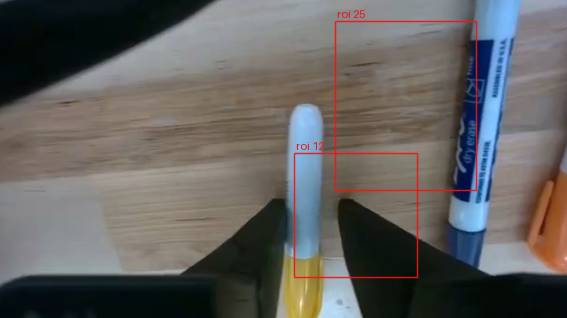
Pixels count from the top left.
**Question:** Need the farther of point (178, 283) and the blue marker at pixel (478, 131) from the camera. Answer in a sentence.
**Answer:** It's the blue marker at pixel (478, 131).

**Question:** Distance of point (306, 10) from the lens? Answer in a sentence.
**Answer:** The depth is 8.3 centimetres.

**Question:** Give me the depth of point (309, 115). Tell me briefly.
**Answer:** Roughly 8.8 centimetres from the viewpoint.

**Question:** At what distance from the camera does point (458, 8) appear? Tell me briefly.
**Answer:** Approximately 8.1 centimetres.

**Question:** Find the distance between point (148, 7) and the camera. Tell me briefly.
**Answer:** Roughly 8.4 centimetres.

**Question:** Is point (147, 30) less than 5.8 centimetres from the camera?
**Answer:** no

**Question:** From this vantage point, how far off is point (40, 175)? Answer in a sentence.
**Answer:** I'd say 10.4 centimetres.

